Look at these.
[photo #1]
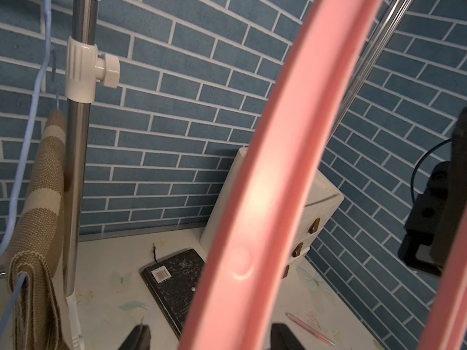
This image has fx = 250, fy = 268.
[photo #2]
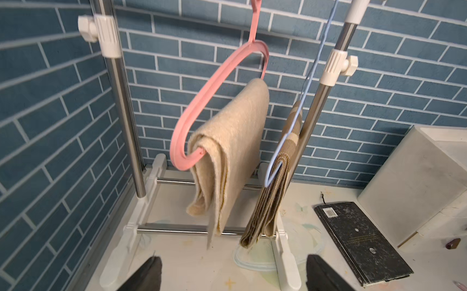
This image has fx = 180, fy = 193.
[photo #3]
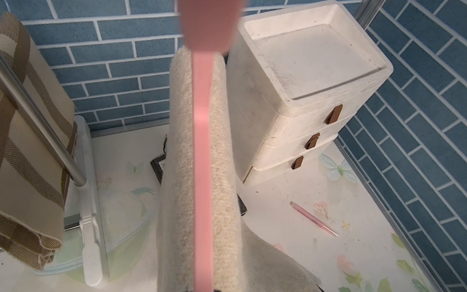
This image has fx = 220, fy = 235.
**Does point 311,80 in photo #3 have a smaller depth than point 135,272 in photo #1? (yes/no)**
yes

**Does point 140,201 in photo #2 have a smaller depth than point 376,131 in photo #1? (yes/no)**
yes

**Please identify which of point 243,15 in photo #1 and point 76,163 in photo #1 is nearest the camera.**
point 76,163 in photo #1

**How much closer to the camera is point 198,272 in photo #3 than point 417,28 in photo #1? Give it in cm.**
62.3 centimetres

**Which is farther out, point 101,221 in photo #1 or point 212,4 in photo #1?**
point 101,221 in photo #1

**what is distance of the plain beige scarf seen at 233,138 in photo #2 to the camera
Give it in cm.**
26.0 centimetres

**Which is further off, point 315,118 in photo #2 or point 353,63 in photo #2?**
point 315,118 in photo #2

